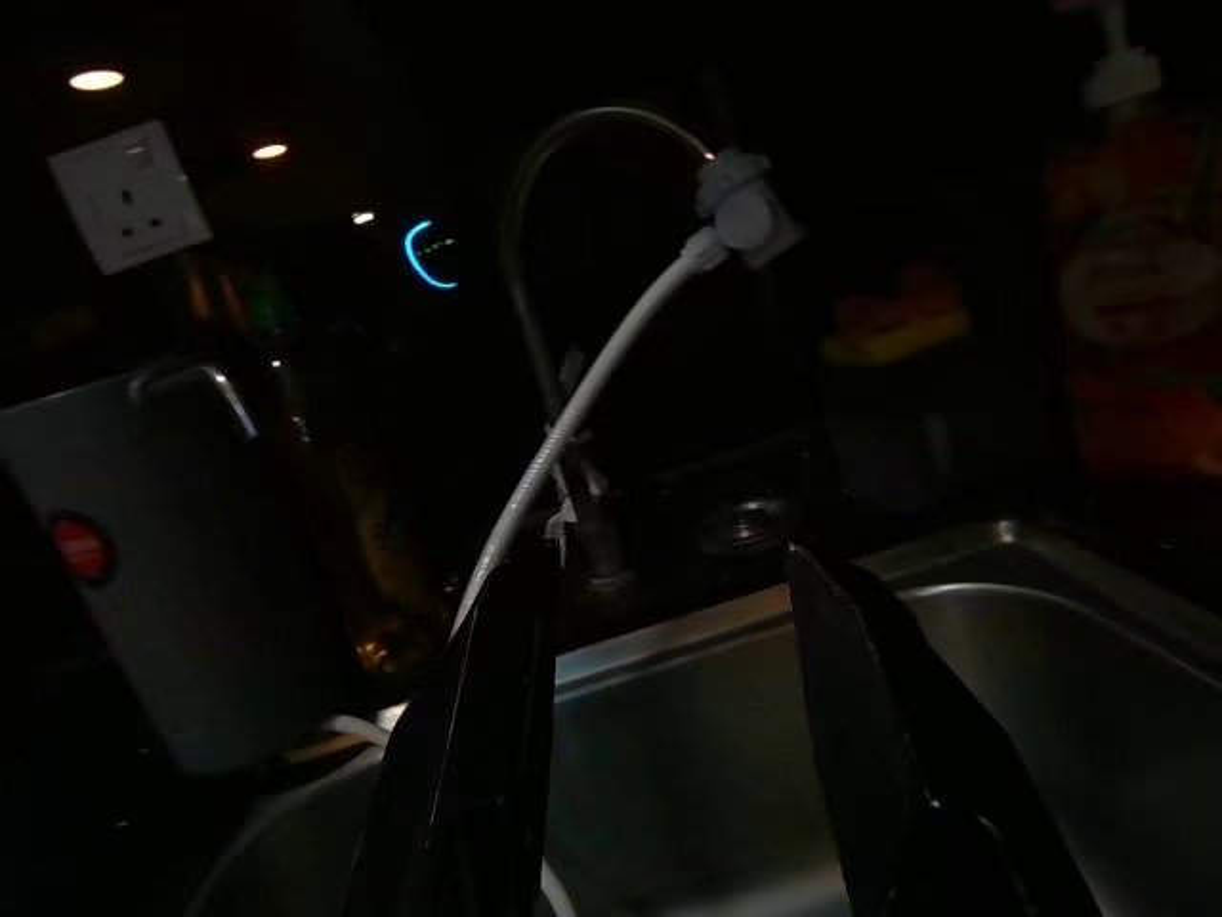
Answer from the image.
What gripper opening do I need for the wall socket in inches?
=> 3.1
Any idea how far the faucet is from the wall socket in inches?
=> 10.1
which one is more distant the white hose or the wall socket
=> wall socket
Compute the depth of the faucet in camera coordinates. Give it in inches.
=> 18.3
